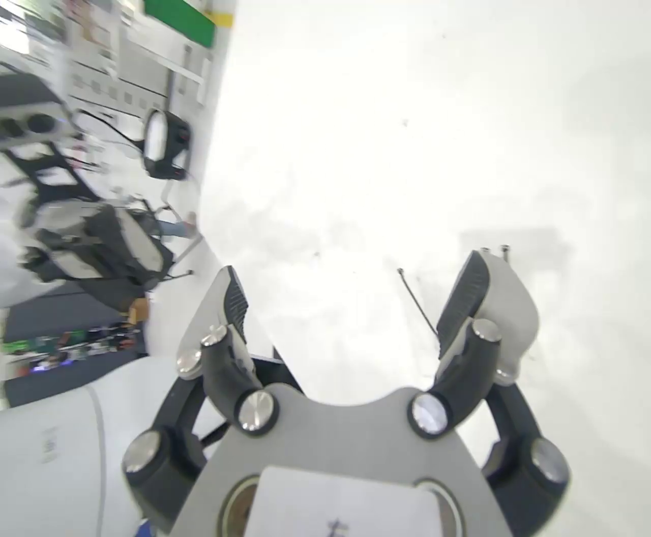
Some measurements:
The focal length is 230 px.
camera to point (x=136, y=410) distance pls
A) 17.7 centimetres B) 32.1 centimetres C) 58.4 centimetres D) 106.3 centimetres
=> B
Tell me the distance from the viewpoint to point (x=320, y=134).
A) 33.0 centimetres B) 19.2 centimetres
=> A
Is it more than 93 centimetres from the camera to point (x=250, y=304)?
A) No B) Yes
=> A
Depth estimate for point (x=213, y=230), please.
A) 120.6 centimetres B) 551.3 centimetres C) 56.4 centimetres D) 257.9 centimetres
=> C
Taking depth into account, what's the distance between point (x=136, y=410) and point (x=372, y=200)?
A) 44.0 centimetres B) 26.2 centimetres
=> A
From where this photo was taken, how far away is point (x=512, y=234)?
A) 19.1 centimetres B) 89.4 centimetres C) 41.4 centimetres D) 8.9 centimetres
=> A
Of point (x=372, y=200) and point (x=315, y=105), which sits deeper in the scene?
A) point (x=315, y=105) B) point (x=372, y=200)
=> A
